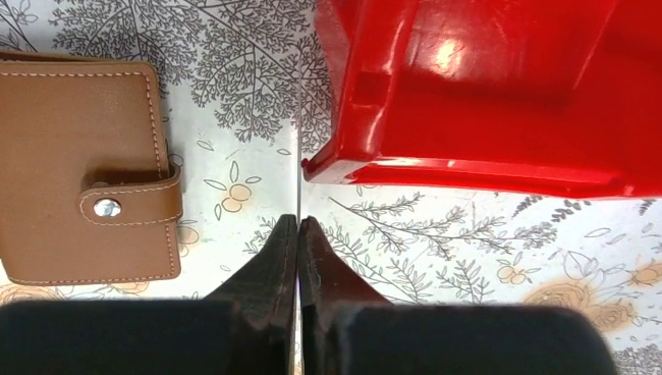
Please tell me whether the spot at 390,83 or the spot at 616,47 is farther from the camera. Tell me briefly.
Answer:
The spot at 616,47.
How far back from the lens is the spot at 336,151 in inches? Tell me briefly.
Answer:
3.8 inches or so.
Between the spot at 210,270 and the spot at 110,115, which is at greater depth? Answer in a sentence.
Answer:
That would be the spot at 210,270.
